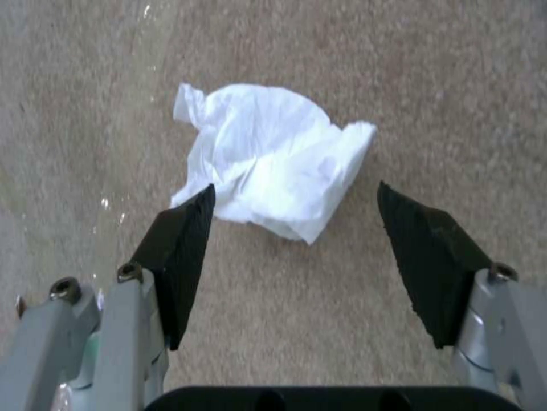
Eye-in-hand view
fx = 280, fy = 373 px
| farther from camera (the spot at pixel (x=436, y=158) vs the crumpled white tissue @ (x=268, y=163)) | The crumpled white tissue @ (x=268, y=163) |
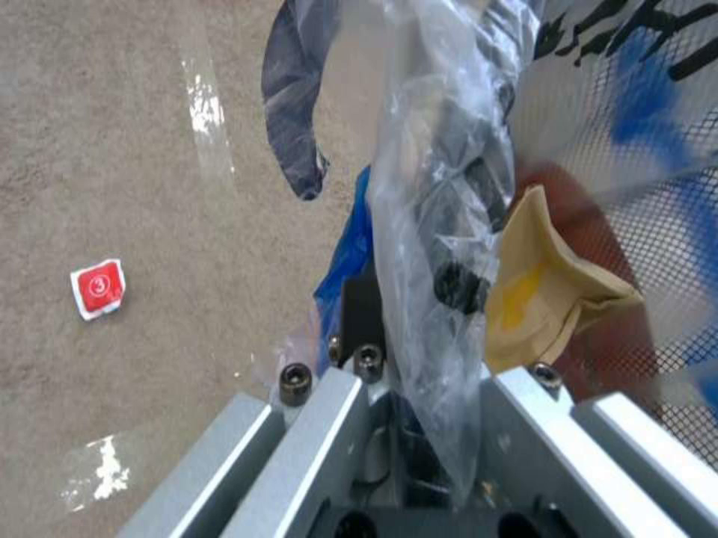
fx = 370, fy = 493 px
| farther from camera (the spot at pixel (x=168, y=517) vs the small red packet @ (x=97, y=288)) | The small red packet @ (x=97, y=288) |
